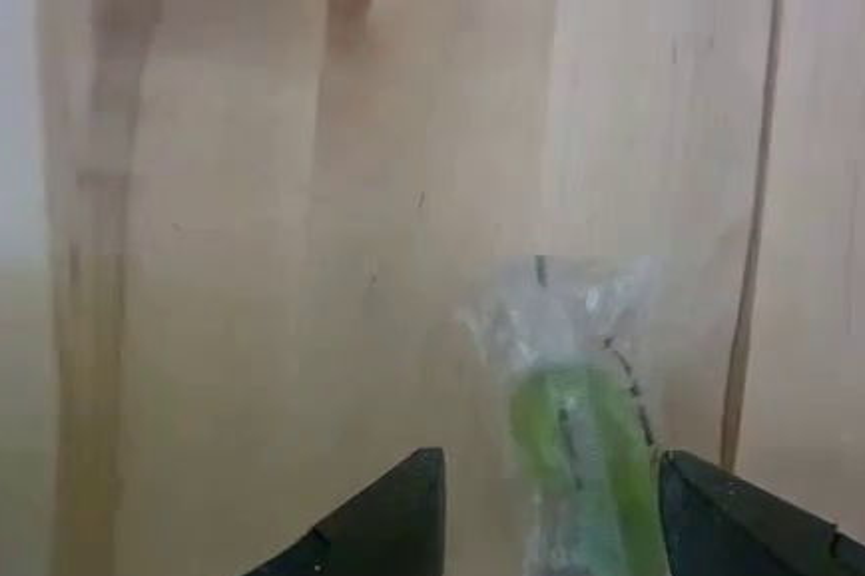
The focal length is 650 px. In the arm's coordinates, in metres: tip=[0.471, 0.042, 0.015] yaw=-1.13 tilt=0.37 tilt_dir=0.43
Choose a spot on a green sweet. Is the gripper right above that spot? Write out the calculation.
Green sweet: pixel (584, 451)
Where the gripper would land: (548, 466)
Error right in the picture ≈ 0.007 m
Error up in the picture ≈ 0.002 m
Picture right, in the arm's axes = (cos(yaw), sin(yaw)) = (cos(-1.13), sin(-1.13)) = (0.427, -0.904)
Picture up, in the arm's axes = (-sin(yaw), cos(yaw)) = (0.904, 0.427)
Move = error right * picture right + error up * picture up = 0.007 * (0.427, -0.904) + 0.002 * (0.904, 0.427) = (0.005, -0.005) m
Goal = tip + move = (0.471, 0.042) + (0.005, -0.005) = (0.476, 0.037) m
Length of the move = sqrt(0.005^2 + (-0.005)^2) = 0.007 m
Lined up (within 0.02 m)? 0.007 < 0.02, so yes
